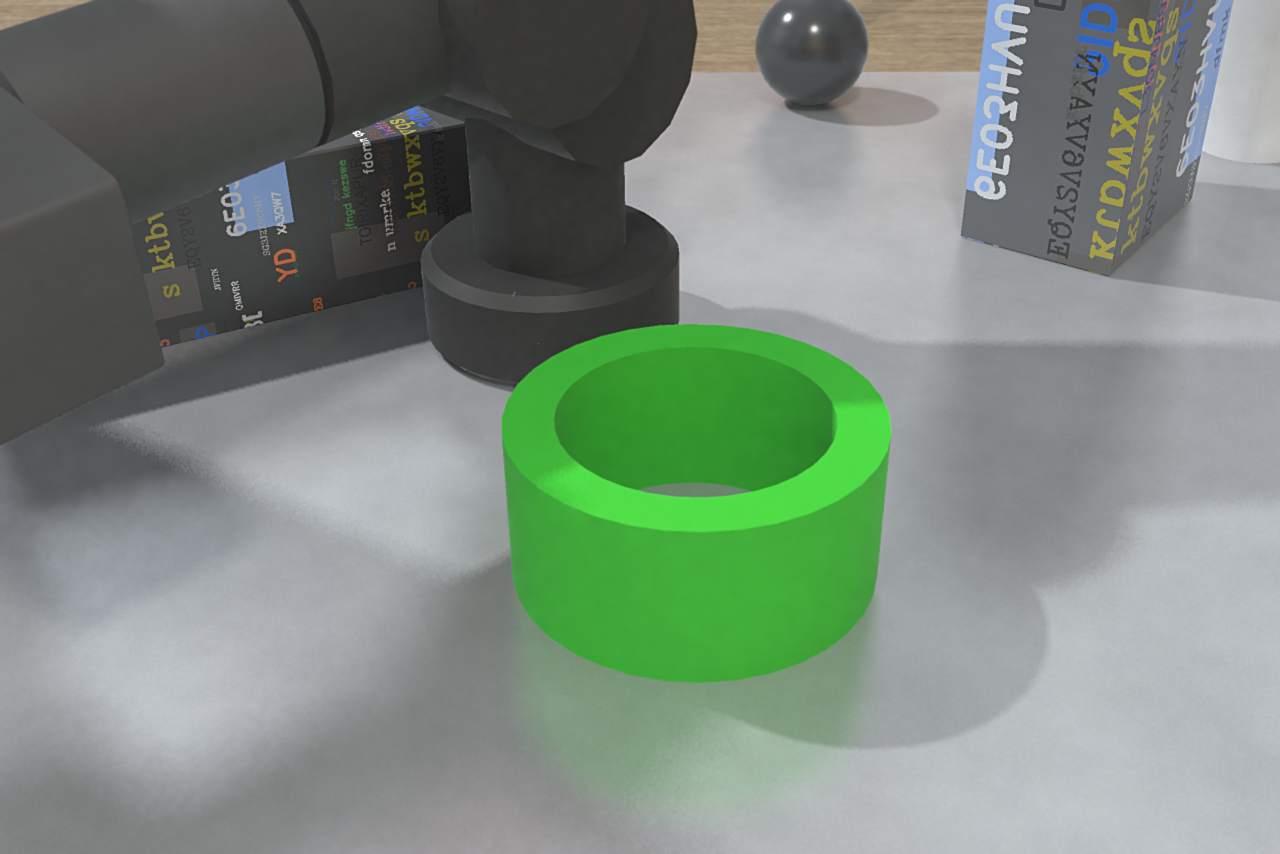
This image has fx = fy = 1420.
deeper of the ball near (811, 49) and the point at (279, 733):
ball near (811, 49)
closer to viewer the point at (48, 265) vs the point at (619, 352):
point at (48, 265)
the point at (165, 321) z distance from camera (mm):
511
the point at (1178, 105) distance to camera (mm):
554
